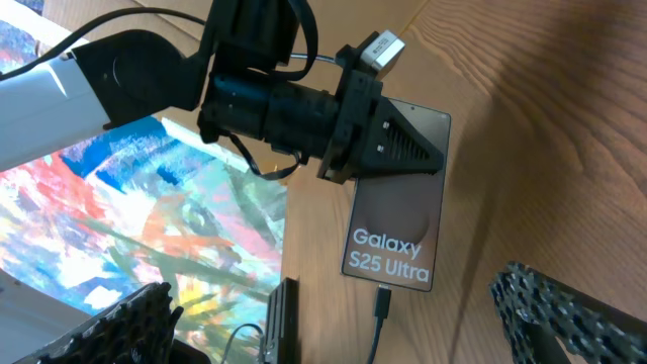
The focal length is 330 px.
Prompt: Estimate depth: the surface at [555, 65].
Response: 284 millimetres

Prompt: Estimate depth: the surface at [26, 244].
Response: 1033 millimetres

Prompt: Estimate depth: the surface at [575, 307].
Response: 65 millimetres

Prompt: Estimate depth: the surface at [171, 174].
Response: 877 millimetres

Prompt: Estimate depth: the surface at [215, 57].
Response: 259 millimetres

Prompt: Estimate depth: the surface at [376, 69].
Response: 283 millimetres

